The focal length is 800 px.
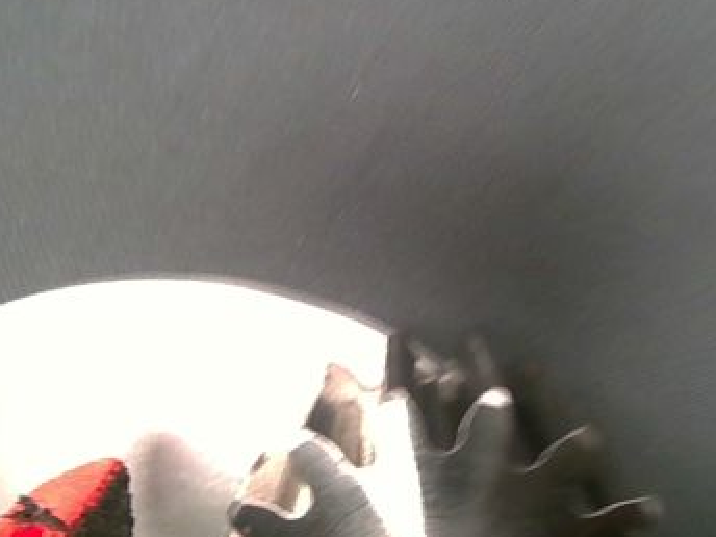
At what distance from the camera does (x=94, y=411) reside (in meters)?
0.117

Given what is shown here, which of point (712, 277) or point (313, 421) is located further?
point (712, 277)

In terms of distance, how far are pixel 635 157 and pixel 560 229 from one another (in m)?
0.015

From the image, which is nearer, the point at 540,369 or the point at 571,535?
the point at 571,535

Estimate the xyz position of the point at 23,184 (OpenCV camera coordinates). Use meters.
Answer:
(-0.049, -0.012, 0.120)

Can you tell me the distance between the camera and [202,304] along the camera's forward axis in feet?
0.375

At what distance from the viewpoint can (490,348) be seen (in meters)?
0.120

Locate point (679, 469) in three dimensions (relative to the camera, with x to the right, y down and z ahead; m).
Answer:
(0.050, 0.031, 0.121)

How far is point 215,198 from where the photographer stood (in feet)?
0.389

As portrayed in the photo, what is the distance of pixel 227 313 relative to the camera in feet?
0.375

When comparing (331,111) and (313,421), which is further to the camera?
(331,111)

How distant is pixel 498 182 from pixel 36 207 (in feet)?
0.223

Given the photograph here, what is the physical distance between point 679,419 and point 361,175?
6.2 centimetres

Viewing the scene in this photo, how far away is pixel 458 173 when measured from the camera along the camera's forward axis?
0.384 feet

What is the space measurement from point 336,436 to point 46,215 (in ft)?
0.200

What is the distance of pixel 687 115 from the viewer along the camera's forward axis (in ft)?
0.379

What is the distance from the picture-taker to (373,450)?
0.082 metres
